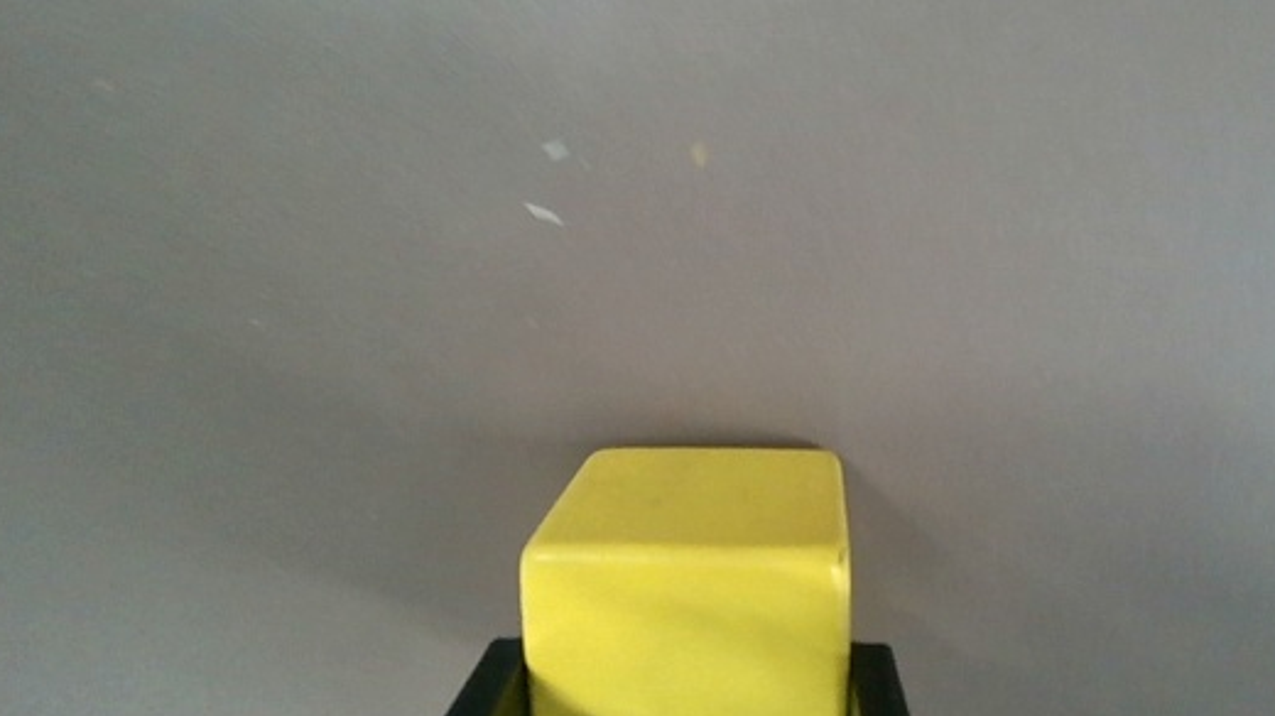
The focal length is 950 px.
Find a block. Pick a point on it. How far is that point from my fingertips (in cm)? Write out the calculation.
Where the fingertips would meet: at (696, 697), depth ≈ 16.4 cm
Block: at (695, 643), depth ≈ 14.1 cm
Forward = object depth − fingertip depth = 14.1 − 16.4 = -2.3 cm
Right of the fingertips ≈ 0.1 cm
Down from the fingertips ≈ -1.6 cm
Total distance = √(forward² + right² + down²) = √((-2.3)² + 0.1² + (-1.6)²) = 2.8 cm
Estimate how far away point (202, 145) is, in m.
0.184
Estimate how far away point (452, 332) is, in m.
0.189
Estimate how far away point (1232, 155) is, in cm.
17.3
